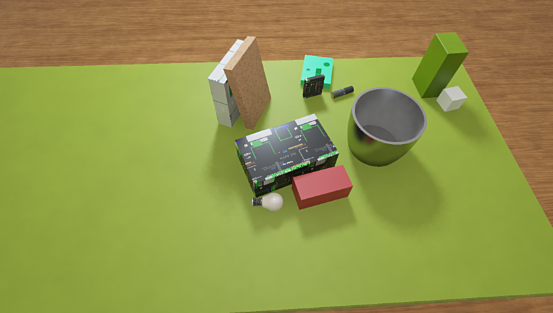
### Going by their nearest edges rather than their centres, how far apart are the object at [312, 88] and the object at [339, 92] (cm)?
2 cm.

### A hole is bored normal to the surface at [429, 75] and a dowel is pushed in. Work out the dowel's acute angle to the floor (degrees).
0°.

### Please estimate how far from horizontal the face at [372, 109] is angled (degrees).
82°.

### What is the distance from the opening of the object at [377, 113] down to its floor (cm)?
9 cm.

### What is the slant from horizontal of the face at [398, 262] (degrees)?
0°.

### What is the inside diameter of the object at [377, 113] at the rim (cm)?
12 cm.

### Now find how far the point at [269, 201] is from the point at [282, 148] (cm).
9 cm.

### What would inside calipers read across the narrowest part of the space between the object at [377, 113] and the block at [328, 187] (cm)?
4 cm.

